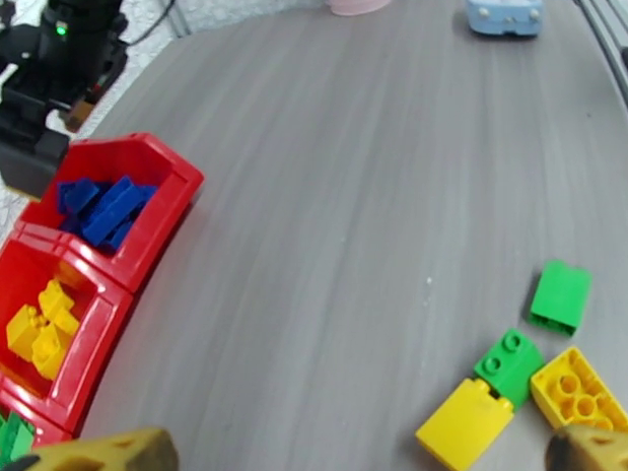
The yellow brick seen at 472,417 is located 11.6 centimeters from the end effector's fingertips.
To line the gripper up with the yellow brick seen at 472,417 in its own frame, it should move 5.6 centimeters right and 7.1 centimeters down.
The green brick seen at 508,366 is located 13.4 centimeters from the end effector's fingertips.
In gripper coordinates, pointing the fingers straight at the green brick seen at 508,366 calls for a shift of 7.8 centimeters right and 5.7 centimeters down.
